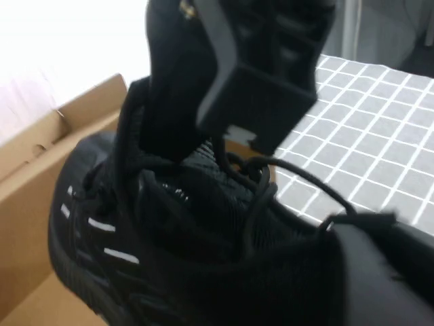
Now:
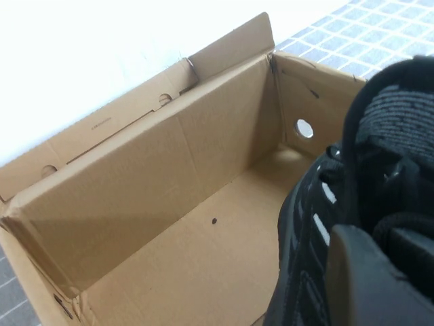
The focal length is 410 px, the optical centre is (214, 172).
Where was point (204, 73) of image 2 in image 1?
[74, 123]
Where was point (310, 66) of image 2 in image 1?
hidden
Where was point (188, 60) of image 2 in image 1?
[58, 111]
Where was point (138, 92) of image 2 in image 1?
[10, 145]
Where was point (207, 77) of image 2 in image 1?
[77, 126]
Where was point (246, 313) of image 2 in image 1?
out of view
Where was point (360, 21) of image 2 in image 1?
hidden
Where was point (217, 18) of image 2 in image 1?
[82, 73]
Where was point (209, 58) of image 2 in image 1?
[78, 110]
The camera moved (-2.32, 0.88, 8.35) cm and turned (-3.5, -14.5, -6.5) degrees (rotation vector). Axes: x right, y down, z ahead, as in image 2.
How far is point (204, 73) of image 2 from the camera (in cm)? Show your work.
Match in image 1: (74, 123)
Lens distortion: small
With the camera's turn undone = (74, 123) rotated by (3.5, 14.5, 6.5) degrees = (189, 91)
Parallax in y = 91 − 73 = 18 px
Pixels from centre = 91 − 172 = -81 px
Depth = (focal length × move down − pixels from centre × move ahead) / parallax = (410 × 0.88 − (-81) × 8.35) / 18 = (360.8 − (-676.35)) / 18 = 1037.15 / 18 = 57.6 cm
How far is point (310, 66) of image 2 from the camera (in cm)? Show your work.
Match in image 1: hidden, so can't triangulate
Depth ≈ 41.2 cm
